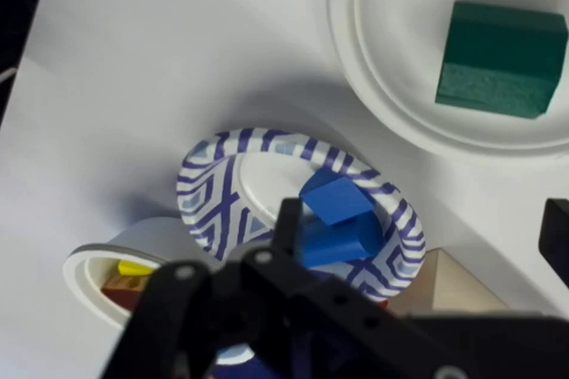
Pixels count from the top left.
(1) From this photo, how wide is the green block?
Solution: 42 mm
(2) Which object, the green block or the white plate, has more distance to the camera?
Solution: The white plate
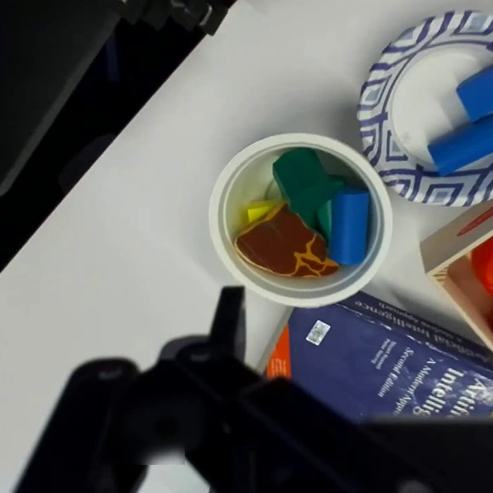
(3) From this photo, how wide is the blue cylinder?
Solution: 34 mm
